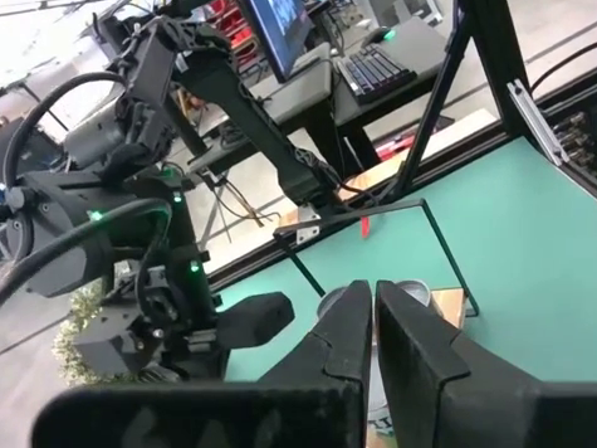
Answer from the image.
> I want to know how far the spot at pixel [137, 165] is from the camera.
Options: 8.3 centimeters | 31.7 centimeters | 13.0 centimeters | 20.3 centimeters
31.7 centimeters
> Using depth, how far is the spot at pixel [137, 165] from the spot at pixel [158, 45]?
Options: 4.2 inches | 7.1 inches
7.1 inches
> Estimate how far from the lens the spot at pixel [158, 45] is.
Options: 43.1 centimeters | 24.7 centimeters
43.1 centimeters
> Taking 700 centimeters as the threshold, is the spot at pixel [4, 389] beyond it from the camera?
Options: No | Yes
No
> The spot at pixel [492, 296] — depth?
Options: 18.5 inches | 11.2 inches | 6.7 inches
18.5 inches
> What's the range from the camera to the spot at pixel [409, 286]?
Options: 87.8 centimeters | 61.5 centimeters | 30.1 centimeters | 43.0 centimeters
43.0 centimeters
